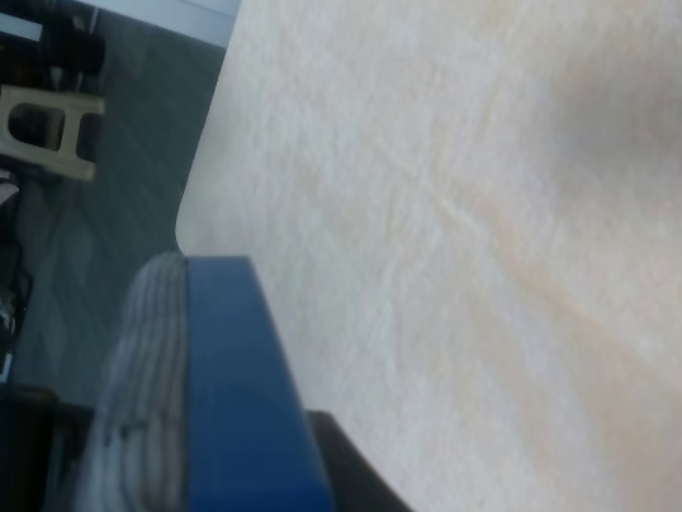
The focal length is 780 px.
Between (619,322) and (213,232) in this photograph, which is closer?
(619,322)

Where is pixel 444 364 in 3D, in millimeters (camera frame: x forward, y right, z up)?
(404, 54, -56)

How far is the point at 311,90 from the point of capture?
56.7 cm

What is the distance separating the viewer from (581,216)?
343 millimetres

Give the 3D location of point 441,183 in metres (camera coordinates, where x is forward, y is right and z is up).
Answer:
(0.426, 0.055, 0.040)

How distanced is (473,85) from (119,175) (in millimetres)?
2767

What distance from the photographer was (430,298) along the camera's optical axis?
42.1 cm

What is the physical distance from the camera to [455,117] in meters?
0.424

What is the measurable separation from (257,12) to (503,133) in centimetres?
35.0

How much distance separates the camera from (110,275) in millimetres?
2939

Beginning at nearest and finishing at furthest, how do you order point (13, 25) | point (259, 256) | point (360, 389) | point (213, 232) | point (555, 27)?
point (555, 27)
point (360, 389)
point (259, 256)
point (213, 232)
point (13, 25)

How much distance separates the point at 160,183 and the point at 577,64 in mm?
2373

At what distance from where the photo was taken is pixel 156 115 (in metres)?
2.736

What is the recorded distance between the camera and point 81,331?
10.446 ft

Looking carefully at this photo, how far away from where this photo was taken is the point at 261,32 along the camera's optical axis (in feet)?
2.154

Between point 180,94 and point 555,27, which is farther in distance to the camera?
point 180,94

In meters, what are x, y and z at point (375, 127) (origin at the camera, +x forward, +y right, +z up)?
(0.488, 0.022, 0.080)

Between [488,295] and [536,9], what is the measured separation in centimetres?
14.0

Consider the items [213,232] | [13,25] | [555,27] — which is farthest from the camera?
[13,25]

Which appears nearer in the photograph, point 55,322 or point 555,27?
point 555,27

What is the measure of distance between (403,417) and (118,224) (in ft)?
8.779

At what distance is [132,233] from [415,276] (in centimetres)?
249.1

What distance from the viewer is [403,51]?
0.474 m
